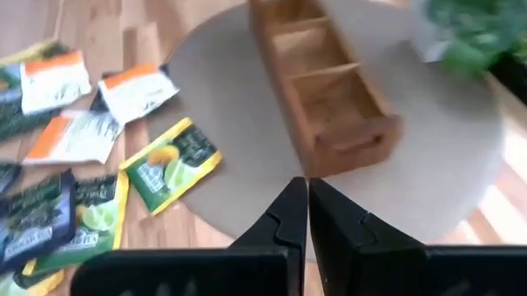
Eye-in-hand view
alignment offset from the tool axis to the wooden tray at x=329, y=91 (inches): 1.4 right, 0.0 up
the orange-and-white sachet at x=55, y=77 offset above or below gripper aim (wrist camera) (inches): 0.4 up
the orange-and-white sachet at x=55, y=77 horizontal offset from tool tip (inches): 10.5 left
